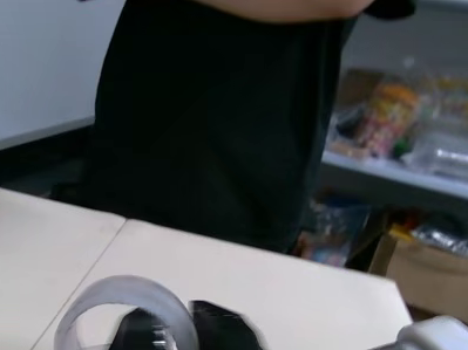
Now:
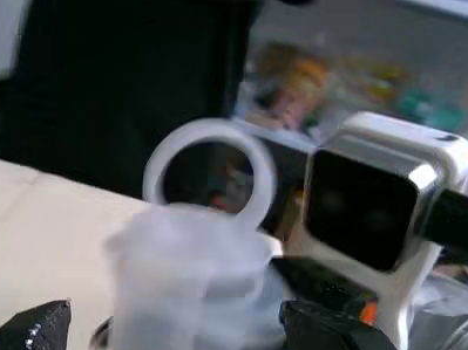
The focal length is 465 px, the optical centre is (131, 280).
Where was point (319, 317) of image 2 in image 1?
on the gripper
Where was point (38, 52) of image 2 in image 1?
[119, 99]
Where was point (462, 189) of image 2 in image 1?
out of view
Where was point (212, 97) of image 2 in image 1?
[304, 131]
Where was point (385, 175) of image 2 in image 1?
moved
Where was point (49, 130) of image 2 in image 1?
[133, 176]
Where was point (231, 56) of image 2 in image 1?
[323, 87]
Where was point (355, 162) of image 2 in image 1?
moved
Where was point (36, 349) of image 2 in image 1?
on the gripper
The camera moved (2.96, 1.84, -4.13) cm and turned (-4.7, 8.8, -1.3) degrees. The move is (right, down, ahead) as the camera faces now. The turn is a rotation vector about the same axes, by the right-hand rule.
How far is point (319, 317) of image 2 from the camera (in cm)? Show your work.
Match in image 1: it moves with the camera, so can't triangulate
Depth by eye ~ 9.0 cm
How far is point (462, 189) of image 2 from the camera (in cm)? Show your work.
Match in image 1: out of view, so can't triangulate
Depth by eye ~ 14.6 cm
